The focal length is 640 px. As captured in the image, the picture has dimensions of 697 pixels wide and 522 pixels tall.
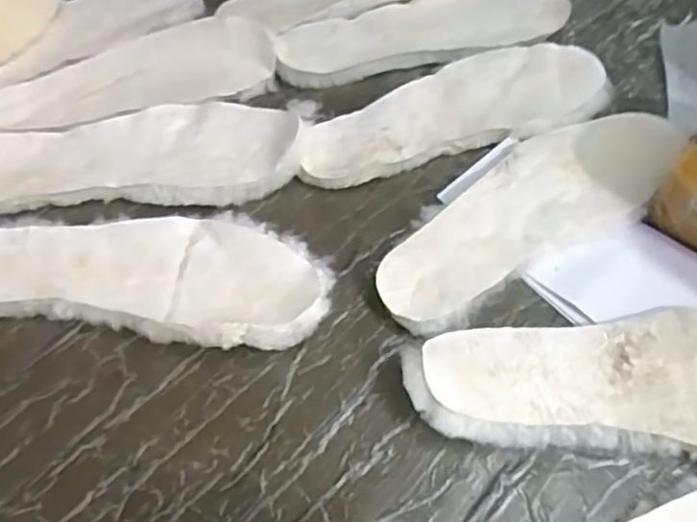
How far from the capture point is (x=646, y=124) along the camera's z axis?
0.516 m

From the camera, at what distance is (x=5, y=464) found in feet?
1.309

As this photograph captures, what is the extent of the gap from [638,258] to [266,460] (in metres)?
0.296

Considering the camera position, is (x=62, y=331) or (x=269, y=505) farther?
(x=62, y=331)

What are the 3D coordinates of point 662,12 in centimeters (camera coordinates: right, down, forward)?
(29.6, -23.4, 60.0)

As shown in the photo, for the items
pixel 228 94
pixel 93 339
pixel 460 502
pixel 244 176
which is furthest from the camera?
pixel 228 94

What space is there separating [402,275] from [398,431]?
0.349ft

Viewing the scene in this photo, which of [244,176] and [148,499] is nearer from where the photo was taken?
[148,499]

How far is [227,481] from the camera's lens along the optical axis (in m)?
0.391

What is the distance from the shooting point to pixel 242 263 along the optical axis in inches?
17.86

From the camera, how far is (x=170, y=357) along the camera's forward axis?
436mm

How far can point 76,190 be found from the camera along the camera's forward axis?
0.496 metres

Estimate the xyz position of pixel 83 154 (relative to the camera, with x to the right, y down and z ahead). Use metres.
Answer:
(-0.214, -0.085, 0.513)

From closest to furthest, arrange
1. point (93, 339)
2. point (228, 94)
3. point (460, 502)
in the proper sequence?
1. point (460, 502)
2. point (93, 339)
3. point (228, 94)

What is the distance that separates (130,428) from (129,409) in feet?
0.043

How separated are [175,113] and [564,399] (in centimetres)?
37.8

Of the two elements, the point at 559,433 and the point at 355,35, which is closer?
the point at 559,433

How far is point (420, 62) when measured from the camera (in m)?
0.570

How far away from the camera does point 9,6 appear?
0.571 m

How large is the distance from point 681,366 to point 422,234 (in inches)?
7.33

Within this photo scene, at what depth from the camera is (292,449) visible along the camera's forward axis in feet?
1.316

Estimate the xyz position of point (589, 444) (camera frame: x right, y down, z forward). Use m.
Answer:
(0.149, 0.114, 0.393)
